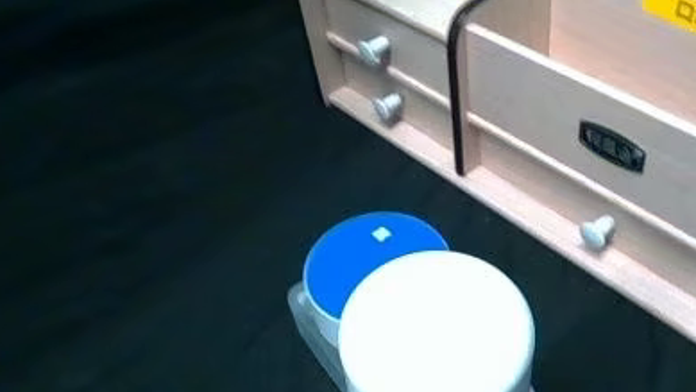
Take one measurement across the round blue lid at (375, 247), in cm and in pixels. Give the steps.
True size ≈ 5.0 cm
Opposite edges: (306, 291), (420, 219)
Apparent size = √((420 - 306)² + (291 - 219)²) = 135 px
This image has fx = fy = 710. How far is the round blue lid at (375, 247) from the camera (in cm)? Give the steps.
Depth = focal length × true size / apparent size = 710 × 5.0 / 135 = 26.3 cm
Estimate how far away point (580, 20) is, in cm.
32.3
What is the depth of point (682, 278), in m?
0.285
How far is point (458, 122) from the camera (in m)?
0.330
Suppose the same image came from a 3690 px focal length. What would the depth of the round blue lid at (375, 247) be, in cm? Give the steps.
Depth = focal length × true size / apparent size = 3690 × 5.0 / 135 = 136.7 cm
